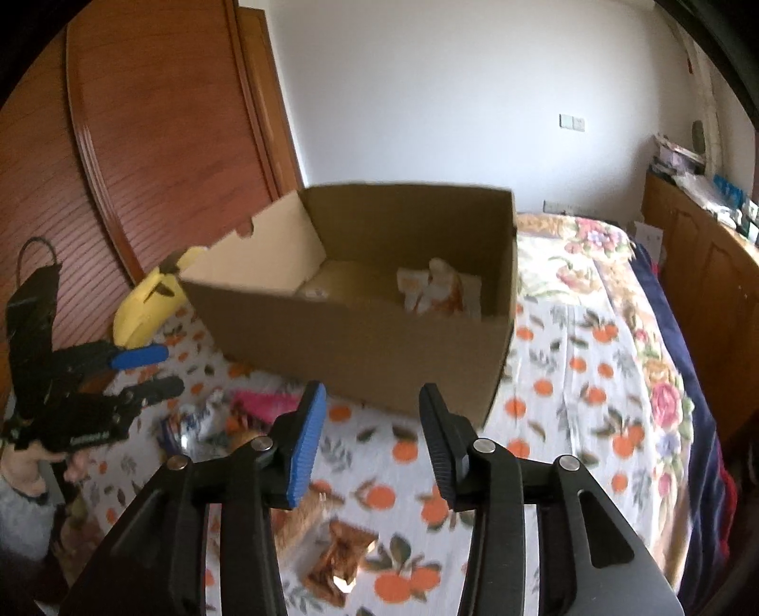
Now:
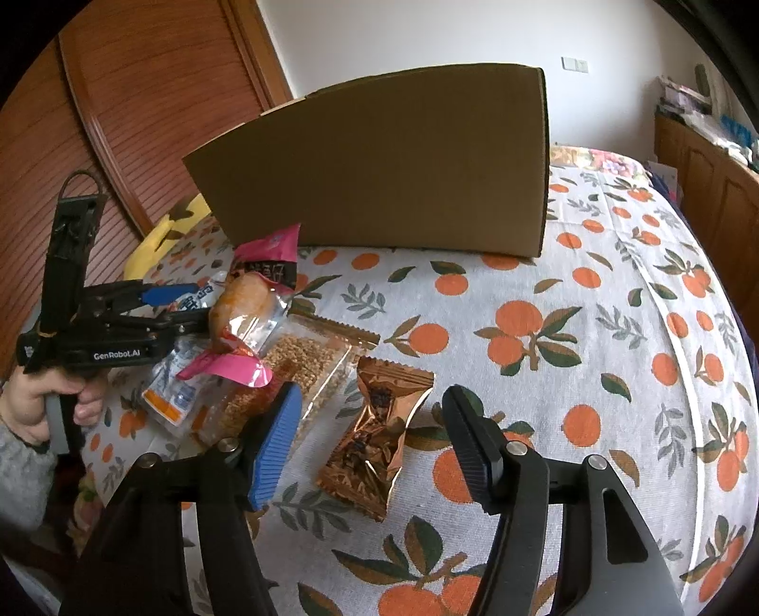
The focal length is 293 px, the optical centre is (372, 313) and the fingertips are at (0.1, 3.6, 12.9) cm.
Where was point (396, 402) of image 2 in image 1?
[352, 549]
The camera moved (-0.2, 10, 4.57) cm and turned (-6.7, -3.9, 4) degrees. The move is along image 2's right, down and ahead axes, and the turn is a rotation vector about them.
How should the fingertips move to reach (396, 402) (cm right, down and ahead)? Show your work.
Match in image 1: (352, 549)
Lens distortion: too large to triangulate
Estimated depth ≈ 11.4 cm
Right of the camera ≈ 1.0 cm
Down from the camera ≈ 3.6 cm
From the fingertips = (right, down, depth) - fingertips = (1.0, 3.6, 11.4) - (0.1, 3.6, 12.9) = (0.9, 0.0, -1.5) cm
Between the fingers? yes
